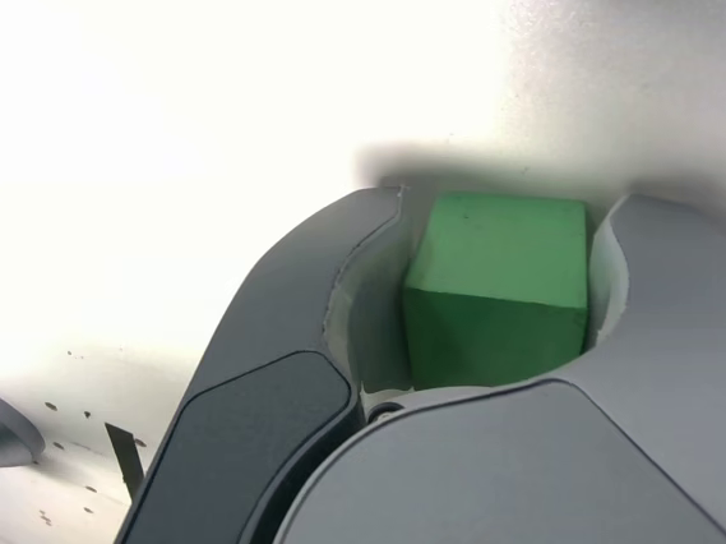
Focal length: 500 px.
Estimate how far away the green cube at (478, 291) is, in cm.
10.3
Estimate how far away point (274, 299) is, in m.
0.09
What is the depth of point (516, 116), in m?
0.12
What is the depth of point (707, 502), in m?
0.05
